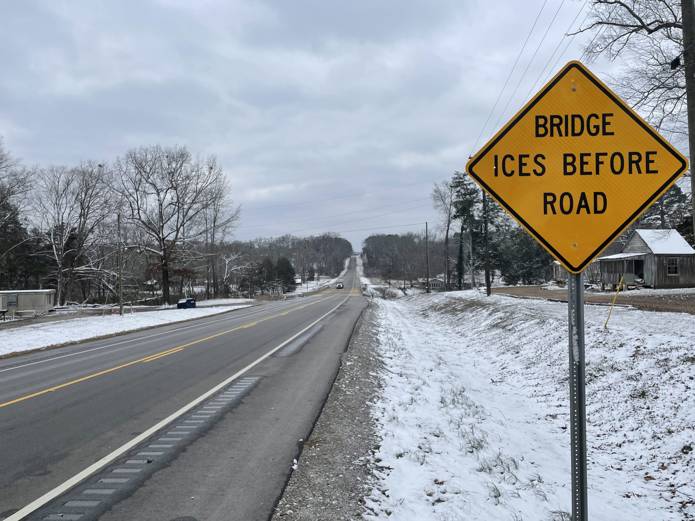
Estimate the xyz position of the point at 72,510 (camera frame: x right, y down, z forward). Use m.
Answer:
(-2.41, 2.18, 3.93)

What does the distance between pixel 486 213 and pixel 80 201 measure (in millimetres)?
40785

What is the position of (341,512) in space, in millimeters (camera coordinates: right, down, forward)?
(-55, 2183, 3904)

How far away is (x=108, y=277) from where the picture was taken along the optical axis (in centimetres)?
5105

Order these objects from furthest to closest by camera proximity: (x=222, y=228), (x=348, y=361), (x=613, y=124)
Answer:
(x=222, y=228) → (x=348, y=361) → (x=613, y=124)

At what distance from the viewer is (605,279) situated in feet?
119

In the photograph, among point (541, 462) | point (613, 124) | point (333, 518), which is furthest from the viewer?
point (541, 462)

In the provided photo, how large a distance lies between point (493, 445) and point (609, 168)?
15.1 ft

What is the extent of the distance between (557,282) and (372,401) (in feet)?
143

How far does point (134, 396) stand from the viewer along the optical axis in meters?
7.79

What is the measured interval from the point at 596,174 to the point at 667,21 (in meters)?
8.85

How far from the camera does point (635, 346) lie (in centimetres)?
930

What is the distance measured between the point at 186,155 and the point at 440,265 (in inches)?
2005

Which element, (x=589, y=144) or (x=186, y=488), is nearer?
(x=589, y=144)

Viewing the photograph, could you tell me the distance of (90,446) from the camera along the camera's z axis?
543cm

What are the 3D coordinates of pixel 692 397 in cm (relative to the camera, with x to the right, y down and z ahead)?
(505, 200, 656)

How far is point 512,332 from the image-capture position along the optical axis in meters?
15.7

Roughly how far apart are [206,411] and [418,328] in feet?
53.0

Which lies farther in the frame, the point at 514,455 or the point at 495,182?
the point at 514,455

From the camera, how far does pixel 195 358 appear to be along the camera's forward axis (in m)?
11.8

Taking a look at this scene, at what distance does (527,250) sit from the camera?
186 feet

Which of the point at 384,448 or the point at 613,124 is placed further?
the point at 384,448

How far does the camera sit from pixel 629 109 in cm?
259
